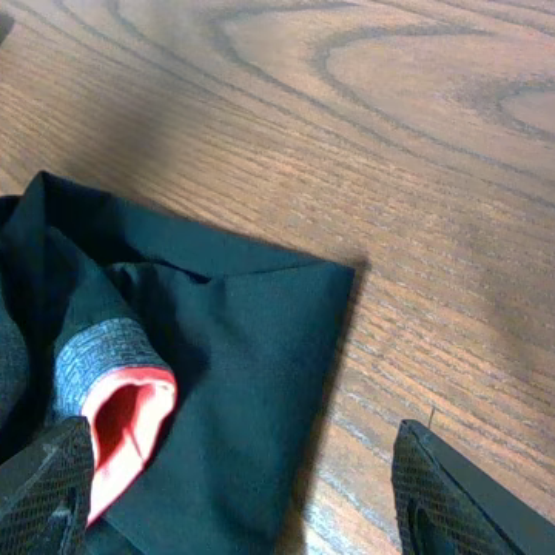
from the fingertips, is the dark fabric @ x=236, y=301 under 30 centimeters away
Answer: yes
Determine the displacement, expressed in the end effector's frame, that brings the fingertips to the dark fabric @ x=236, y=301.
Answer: 0.5 centimeters to the left, 4.9 centimeters down and 15.9 centimeters forward
